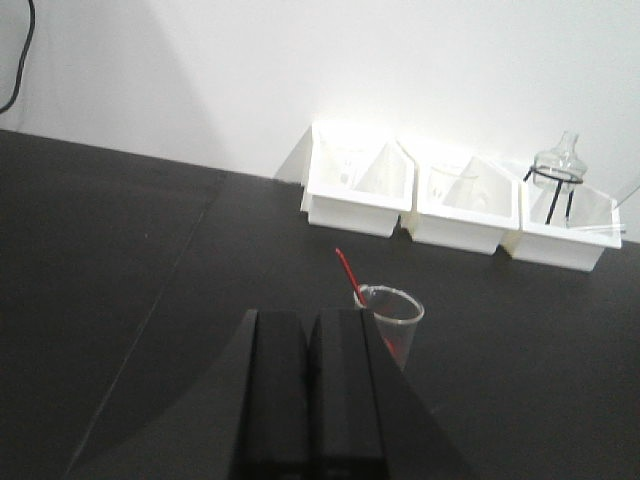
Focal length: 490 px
Looking from the camera, how much further away is the spot at pixel (125, 279) than the spot at pixel (57, 339)?
10.0 centimeters
Looking from the camera, how much further away is the spot at pixel (443, 147) than the spot at pixel (462, 252)?
17.0 centimeters
Looking from the camera, how much further away is the spot at pixel (49, 189) than the spot at pixel (97, 305)?
22.1 centimeters
The spot at pixel (430, 228) — depth?
73.7 centimeters
